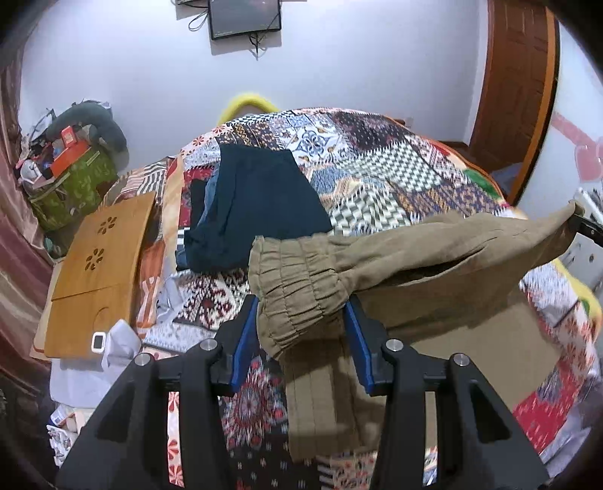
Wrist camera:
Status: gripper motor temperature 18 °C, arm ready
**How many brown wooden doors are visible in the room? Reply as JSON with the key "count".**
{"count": 1}

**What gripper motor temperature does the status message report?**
The gripper motor temperature is 18 °C.

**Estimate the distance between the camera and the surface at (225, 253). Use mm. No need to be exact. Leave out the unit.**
352

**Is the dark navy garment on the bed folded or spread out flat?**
The dark navy garment is folded.

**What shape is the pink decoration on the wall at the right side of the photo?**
It is heart-shaped.

